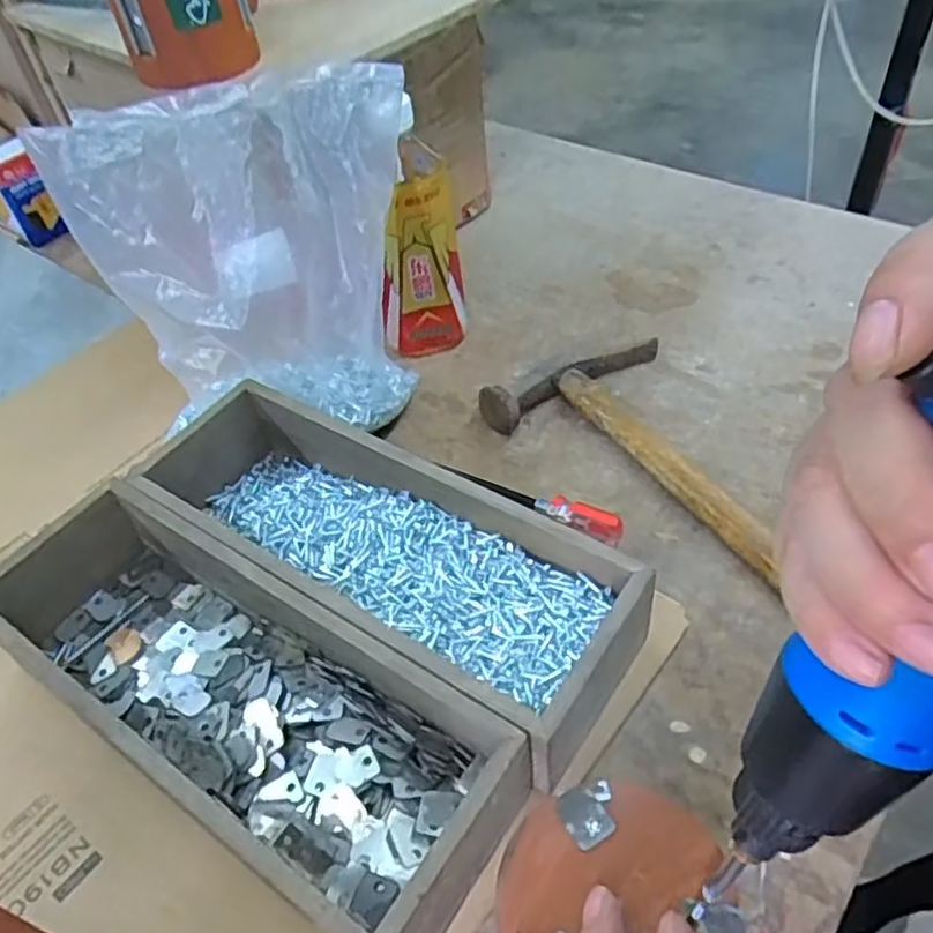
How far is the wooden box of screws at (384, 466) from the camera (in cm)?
43.3
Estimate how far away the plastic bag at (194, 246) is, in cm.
50.4
